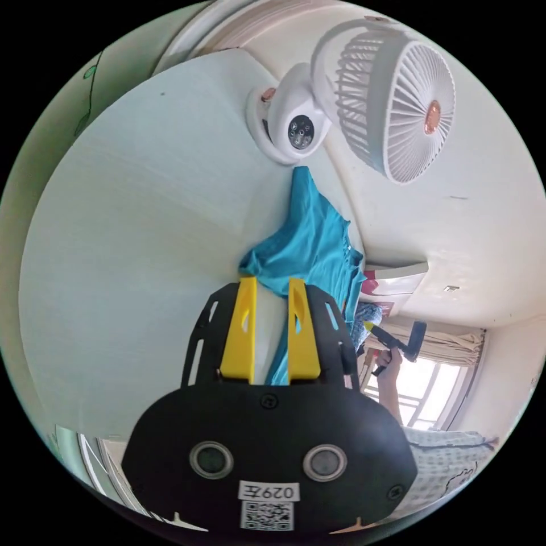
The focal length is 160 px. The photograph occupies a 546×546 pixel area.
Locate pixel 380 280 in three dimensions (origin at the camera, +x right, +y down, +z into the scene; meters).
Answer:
(0.597, 0.011, 0.802)

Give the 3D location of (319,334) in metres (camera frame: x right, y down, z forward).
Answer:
(0.023, 0.029, 0.078)

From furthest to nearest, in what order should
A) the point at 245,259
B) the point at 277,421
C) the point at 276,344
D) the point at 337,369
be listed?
1. the point at 276,344
2. the point at 245,259
3. the point at 337,369
4. the point at 277,421

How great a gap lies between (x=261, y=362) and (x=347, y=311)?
490 millimetres

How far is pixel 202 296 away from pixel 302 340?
0.455 ft

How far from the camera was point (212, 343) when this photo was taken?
0.233ft

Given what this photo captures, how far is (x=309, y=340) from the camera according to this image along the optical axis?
7.5 centimetres

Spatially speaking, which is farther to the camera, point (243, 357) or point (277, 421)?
point (243, 357)

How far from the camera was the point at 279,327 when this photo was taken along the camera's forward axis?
1.048ft

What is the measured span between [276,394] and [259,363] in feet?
0.880

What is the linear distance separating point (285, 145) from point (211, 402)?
0.951 feet

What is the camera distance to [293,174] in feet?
0.865

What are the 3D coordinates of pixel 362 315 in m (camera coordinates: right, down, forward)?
(0.810, 0.350, 1.354)

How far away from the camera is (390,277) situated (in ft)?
2.503

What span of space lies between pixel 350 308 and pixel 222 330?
70.4 cm

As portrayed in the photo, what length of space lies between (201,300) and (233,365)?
0.422 ft

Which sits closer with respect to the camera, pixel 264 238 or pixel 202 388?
pixel 202 388

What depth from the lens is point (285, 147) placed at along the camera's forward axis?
19.6 cm

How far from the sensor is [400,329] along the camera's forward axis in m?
2.154

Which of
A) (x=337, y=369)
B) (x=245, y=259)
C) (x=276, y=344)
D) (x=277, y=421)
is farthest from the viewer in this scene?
(x=276, y=344)

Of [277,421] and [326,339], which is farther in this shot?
[326,339]

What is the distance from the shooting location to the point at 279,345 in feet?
1.062

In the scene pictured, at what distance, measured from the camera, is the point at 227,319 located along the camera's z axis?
3.32 inches
